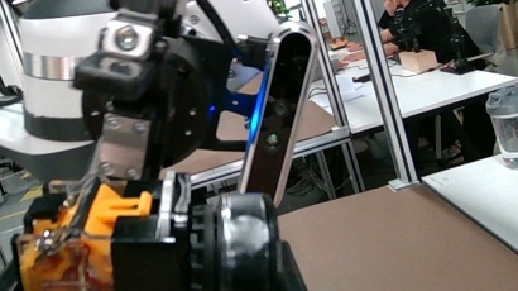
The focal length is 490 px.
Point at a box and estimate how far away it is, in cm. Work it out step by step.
Position in the image: (420, 62)
Endpoints: (401, 63), (436, 60)
Apparent size = √((436 - 401)² + (63 - 60)²) = 35 px
Real size ≈ 19.7 cm
Depth = focal length × real size / apparent size = 490 × 19.7 / 35 = 275.8 cm
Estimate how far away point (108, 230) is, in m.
0.123
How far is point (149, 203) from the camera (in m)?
0.133
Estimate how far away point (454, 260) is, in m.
0.954
